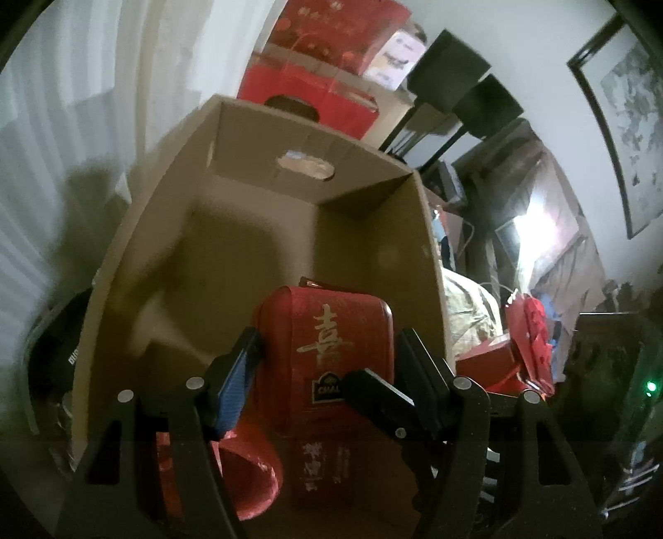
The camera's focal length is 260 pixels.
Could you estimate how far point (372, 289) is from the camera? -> It's about 11 in away.
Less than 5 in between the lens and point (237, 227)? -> No.
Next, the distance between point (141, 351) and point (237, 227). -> My estimate is 6 in.
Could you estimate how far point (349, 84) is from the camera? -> 18 in, roughly.
